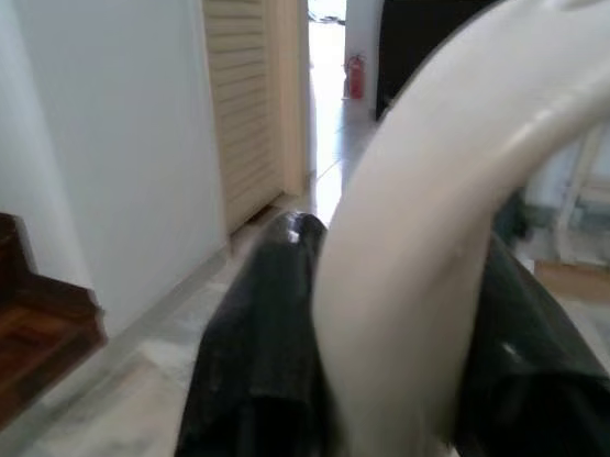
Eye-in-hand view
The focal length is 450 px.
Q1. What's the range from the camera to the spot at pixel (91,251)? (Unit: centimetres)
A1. It's roughly 98.3 centimetres from the lens.

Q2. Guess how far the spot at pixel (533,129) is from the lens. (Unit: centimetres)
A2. About 6.5 centimetres.

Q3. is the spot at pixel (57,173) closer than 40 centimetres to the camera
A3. No

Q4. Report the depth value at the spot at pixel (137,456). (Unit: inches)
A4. It's roughly 34.2 inches from the lens.

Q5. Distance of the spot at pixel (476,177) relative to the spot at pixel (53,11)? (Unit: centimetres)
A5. It comes to 101.7 centimetres.

